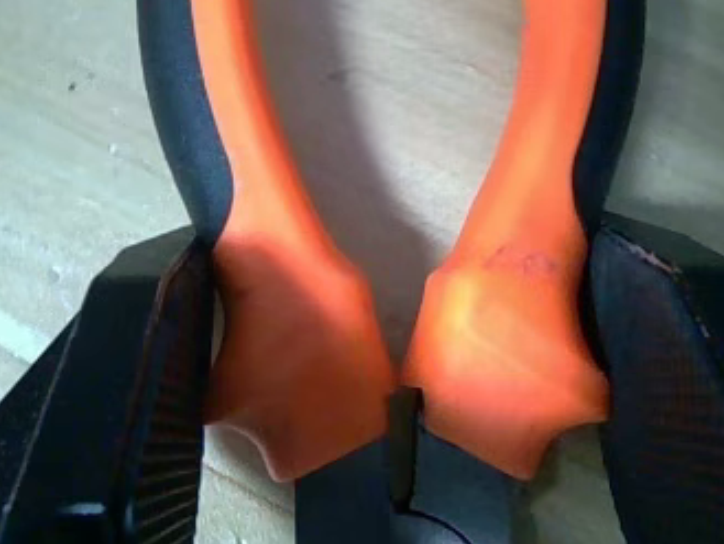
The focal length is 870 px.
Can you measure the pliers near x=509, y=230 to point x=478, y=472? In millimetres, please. Approx. 25mm.
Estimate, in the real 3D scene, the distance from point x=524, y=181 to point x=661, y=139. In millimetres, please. Approx. 32mm.
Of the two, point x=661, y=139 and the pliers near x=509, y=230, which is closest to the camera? The pliers near x=509, y=230.
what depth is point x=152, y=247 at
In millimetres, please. Approx. 88mm.
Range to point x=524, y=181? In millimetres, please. Approx. 92mm.
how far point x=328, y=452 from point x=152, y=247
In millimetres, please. Approx. 27mm.
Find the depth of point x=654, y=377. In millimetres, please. Approx. 80mm.
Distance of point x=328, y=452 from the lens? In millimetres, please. Approx. 89mm.
